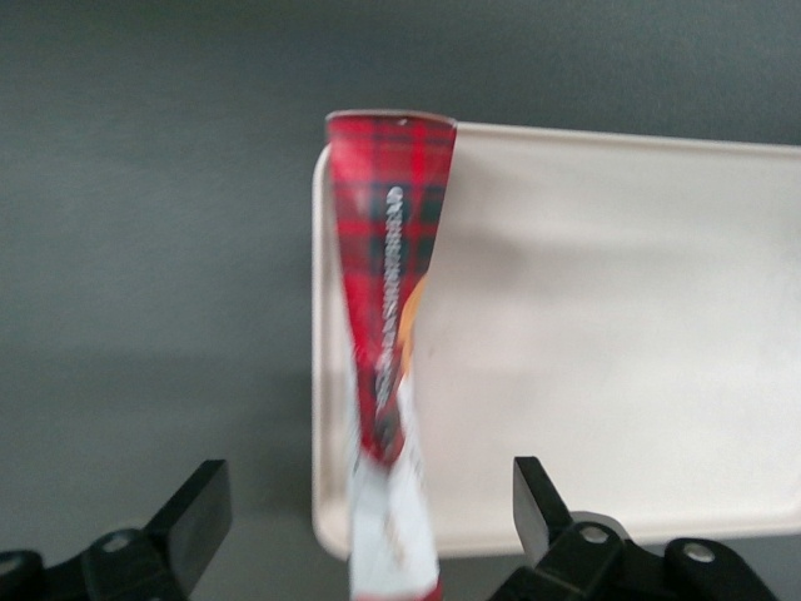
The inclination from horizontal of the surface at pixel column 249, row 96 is 0 deg.
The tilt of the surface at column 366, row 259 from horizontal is 21 deg.
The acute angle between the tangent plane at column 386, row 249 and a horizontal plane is 3 deg.
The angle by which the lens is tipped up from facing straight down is 15 deg.
